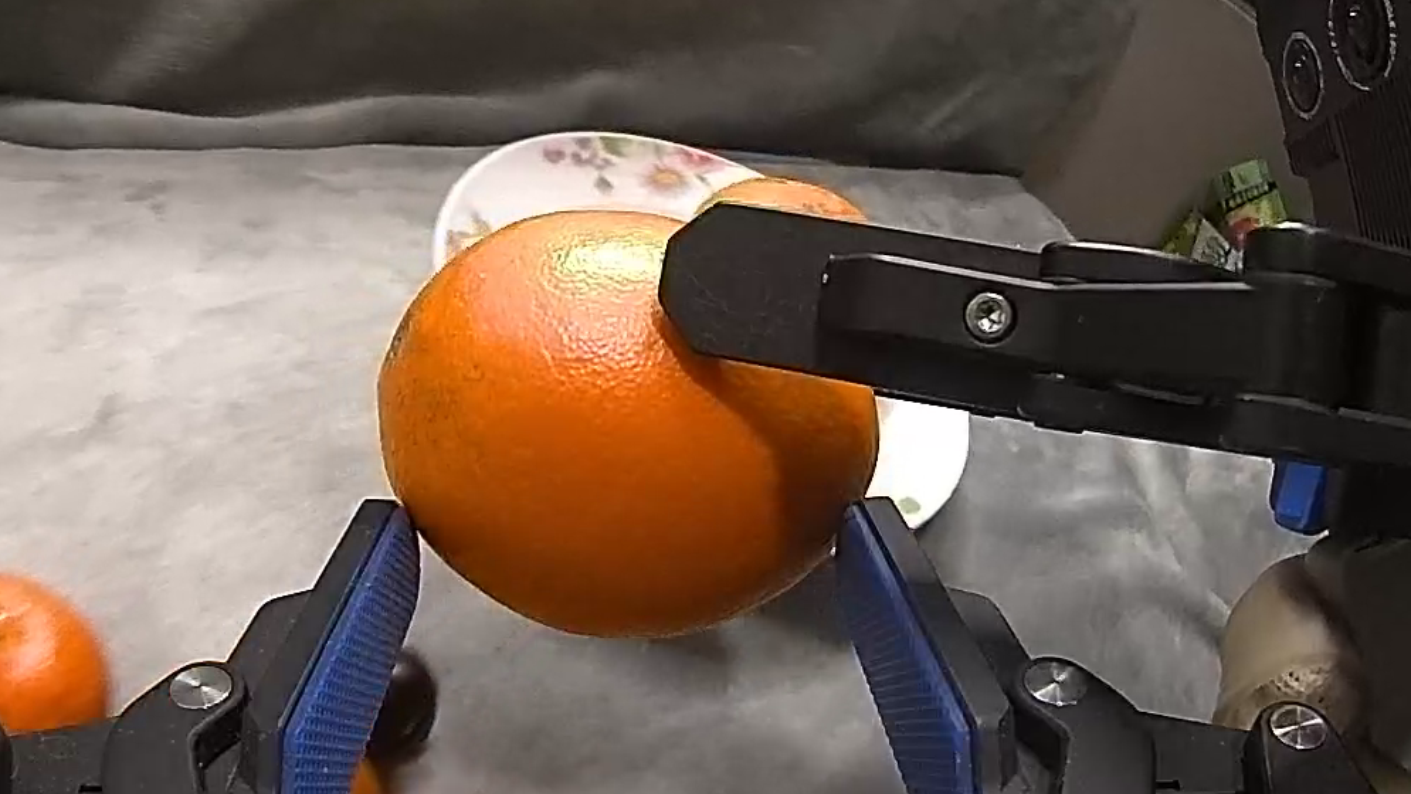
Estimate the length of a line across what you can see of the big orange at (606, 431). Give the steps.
Actual span ≈ 6.5 cm
Edge pixels: (431, 279), (785, 587)
Span in the image = √((785 - 431)² + (587 - 279)²) = 469 px
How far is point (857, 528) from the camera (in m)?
0.11
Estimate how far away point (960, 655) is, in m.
0.08
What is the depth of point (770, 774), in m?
0.18
